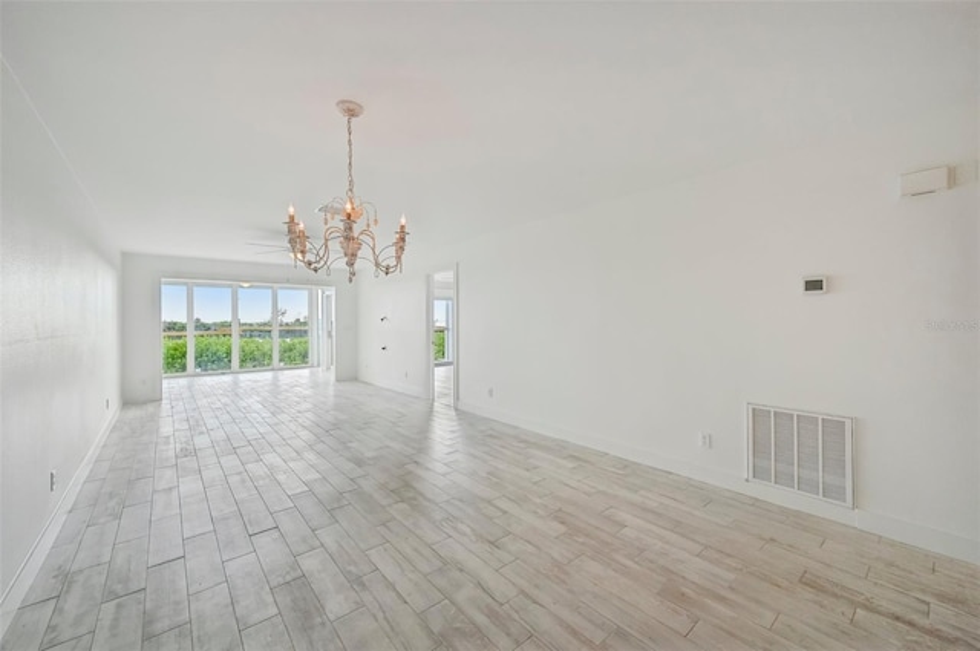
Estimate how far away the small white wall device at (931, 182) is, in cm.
224.6
